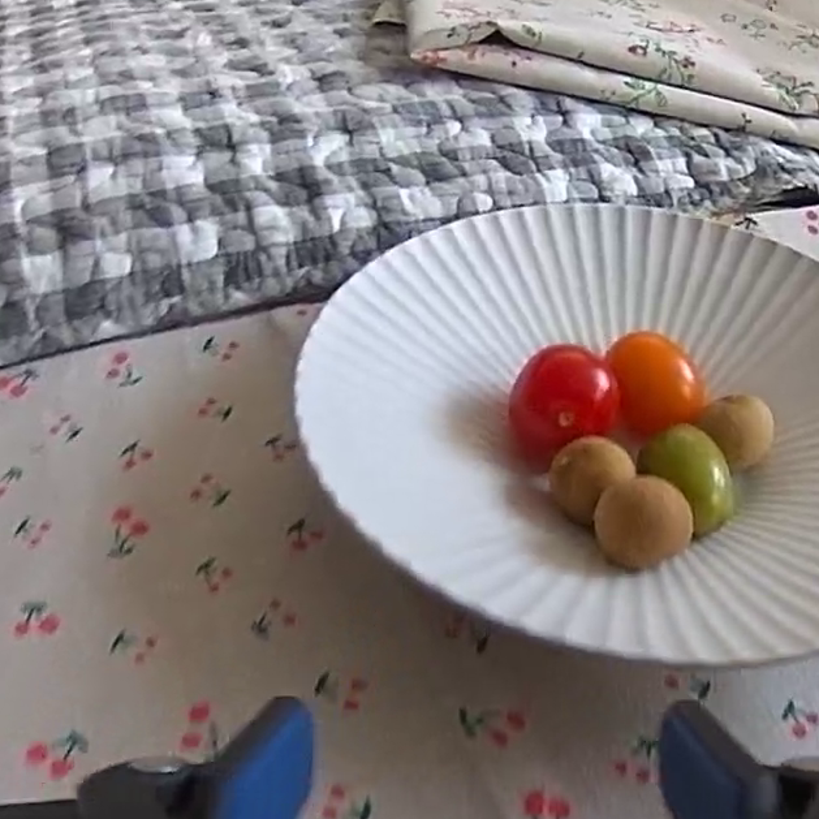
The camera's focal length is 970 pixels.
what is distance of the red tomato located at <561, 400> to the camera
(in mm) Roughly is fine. about 292 millimeters
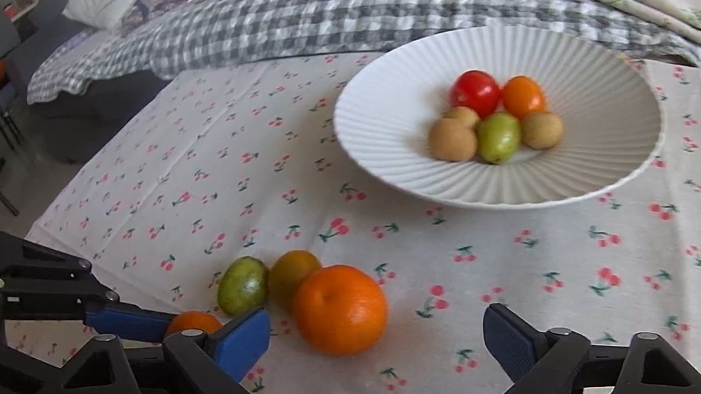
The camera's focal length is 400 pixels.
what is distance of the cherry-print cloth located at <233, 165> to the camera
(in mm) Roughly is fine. about 315 millimeters
